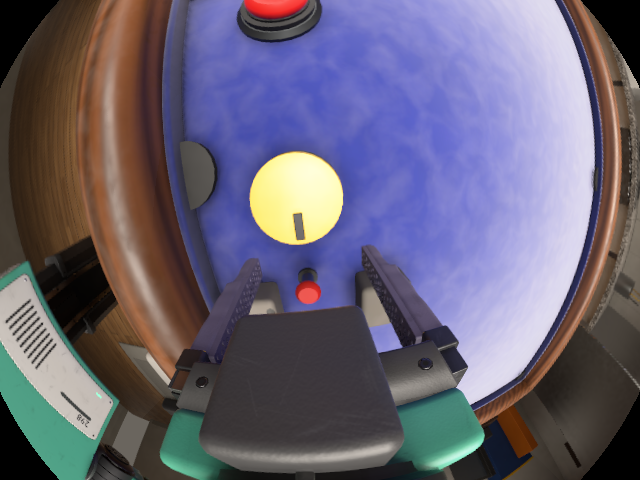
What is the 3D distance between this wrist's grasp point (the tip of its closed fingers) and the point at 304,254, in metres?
0.123

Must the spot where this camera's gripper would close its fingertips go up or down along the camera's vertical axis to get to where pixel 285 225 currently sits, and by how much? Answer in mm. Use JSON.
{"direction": "up", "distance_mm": 33}

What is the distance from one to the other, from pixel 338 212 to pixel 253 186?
9.5 cm

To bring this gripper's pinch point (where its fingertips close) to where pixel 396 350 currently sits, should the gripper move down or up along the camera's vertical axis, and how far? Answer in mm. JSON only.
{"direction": "down", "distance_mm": 17}

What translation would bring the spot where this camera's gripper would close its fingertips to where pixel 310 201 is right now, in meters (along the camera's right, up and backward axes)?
(-0.002, 0.057, -0.052)

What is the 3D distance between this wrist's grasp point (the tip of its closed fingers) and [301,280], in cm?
11.5

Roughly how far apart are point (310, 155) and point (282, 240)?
0.097 meters

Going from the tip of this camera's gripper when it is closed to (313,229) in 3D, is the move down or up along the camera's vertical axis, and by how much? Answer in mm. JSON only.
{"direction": "up", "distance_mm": 28}

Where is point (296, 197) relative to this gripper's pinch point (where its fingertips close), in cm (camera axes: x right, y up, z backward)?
(-1.7, 6.1, -4.9)

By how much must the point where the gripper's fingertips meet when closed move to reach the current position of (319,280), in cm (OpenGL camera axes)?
(0.7, -4.2, -13.7)

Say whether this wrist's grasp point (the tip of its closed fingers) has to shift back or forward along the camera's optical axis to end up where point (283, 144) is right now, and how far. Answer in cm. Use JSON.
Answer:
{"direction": "forward", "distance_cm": 7.1}

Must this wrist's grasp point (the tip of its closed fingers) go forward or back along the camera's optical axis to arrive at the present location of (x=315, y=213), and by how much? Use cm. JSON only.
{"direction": "forward", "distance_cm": 5.6}

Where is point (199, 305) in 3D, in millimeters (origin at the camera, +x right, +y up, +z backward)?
(-162, -88, -246)

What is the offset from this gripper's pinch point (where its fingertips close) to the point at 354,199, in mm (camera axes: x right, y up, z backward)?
(52, 69, -100)

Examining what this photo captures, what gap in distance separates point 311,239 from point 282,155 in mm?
96

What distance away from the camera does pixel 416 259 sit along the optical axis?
304mm

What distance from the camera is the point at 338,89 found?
0.217m

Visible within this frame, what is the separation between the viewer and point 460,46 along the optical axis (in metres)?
0.185

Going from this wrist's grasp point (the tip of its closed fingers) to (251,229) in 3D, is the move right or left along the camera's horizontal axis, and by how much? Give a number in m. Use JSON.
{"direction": "left", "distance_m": 0.083}

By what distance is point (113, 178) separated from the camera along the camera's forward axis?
0.421ft
